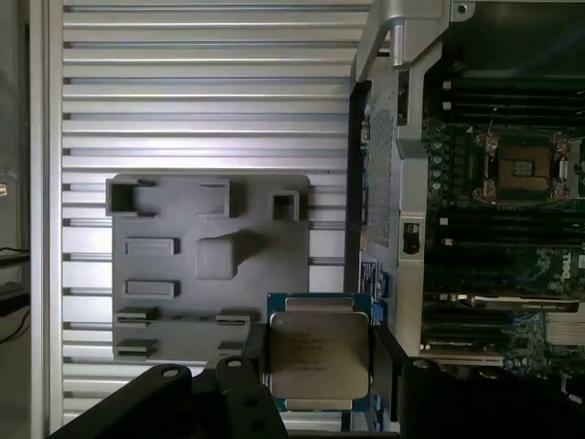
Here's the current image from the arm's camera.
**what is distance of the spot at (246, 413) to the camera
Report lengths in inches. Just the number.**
3.1

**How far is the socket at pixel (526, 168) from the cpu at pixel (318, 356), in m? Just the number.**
0.341

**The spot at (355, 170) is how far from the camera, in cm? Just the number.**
37.6

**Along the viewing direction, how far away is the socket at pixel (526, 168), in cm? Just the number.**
36.7

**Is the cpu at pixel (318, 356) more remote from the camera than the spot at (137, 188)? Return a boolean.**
False

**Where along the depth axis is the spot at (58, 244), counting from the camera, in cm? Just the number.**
40.5

